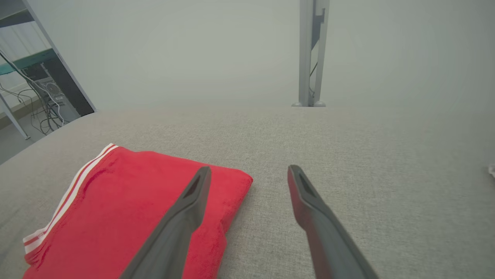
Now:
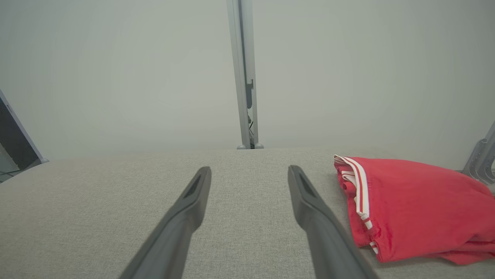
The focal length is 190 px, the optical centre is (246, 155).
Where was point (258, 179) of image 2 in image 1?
[336, 152]
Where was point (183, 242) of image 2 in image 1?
on the gripper
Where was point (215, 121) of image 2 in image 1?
[268, 70]
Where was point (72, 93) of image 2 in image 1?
[113, 37]
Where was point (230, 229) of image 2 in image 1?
[298, 229]
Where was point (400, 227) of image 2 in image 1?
out of view
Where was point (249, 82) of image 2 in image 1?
[319, 13]
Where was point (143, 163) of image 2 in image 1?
[183, 118]
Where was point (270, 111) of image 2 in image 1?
[343, 56]
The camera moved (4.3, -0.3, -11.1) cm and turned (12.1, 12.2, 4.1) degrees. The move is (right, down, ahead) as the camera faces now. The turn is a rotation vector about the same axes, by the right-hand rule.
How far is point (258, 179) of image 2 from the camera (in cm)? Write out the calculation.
In image 1: (336, 152)
Lens distortion: small
Without the rotation = (336, 152) rotated by (-12.1, -12.2, -4.1) degrees = (292, 187)
Shift in x = 292 − 258 = 34 px
Pixels from centre = 292 − 246 = 46 px
Depth = (focal length × move right − pixels from centre × move ahead) / shift = (190 × 4.3 − 46 × (-11.1)) / 34 = (817 − (-510.6)) / 34 = 1327.6 / 34 = 39.0 cm
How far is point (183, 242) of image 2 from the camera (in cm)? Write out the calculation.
In image 1: it moves with the camera, so can't triangulate
Depth ≈ 7.2 cm
